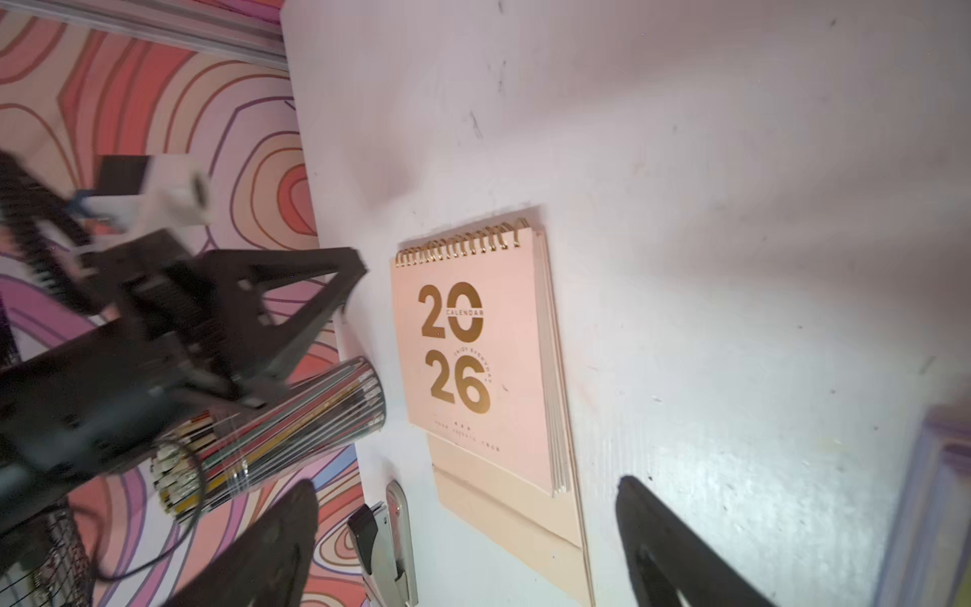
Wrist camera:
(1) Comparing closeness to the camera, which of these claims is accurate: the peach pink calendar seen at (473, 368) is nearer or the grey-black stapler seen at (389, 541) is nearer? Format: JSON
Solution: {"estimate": "the peach pink calendar is nearer"}
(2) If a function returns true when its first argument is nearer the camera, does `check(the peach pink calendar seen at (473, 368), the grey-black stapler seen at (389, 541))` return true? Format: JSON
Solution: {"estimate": "yes"}
